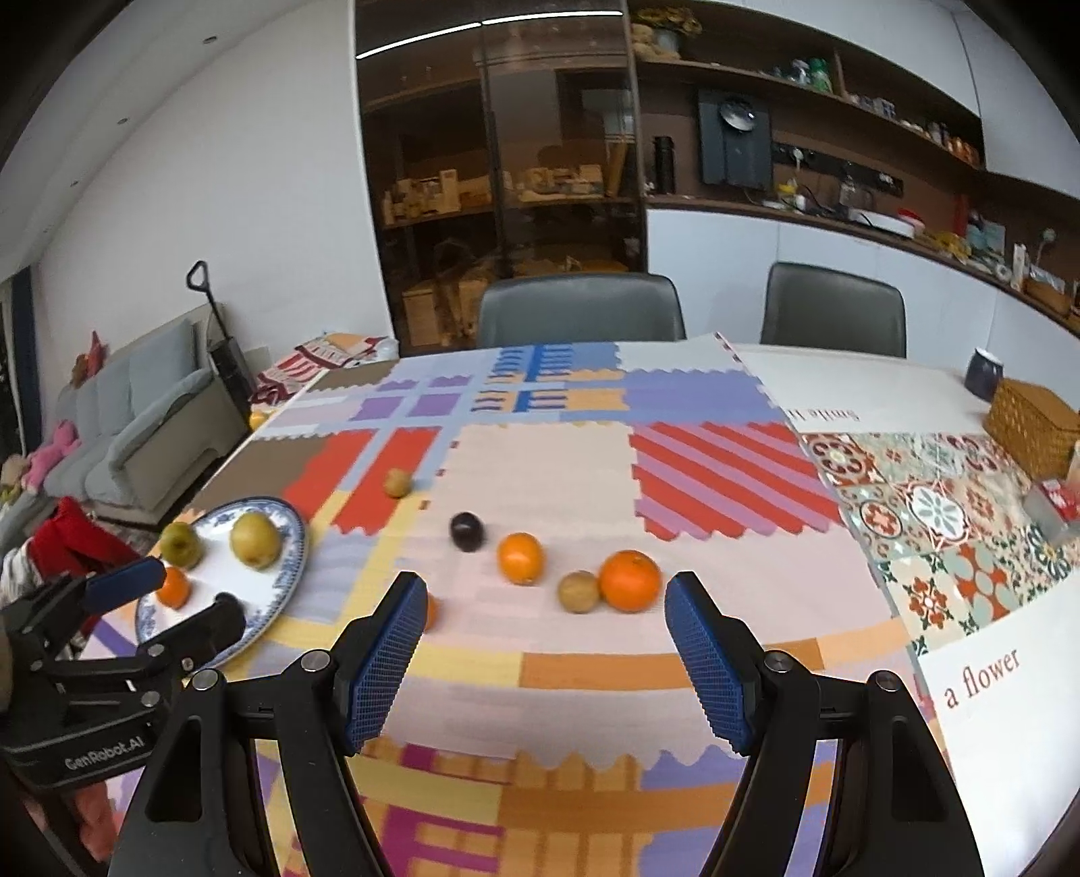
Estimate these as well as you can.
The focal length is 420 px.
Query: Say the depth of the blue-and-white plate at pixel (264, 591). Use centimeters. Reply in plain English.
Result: From the lens, the blue-and-white plate at pixel (264, 591) is about 27 cm away.
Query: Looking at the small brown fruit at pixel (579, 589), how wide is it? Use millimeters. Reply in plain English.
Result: The small brown fruit at pixel (579, 589) has a width of 26 mm.
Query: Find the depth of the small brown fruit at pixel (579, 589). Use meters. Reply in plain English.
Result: The camera sees the small brown fruit at pixel (579, 589) at a depth of 0.25 m.
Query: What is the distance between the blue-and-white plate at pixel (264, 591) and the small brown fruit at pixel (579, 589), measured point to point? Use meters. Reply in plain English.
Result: Between the blue-and-white plate at pixel (264, 591) and the small brown fruit at pixel (579, 589), the distance is 0.26 m.
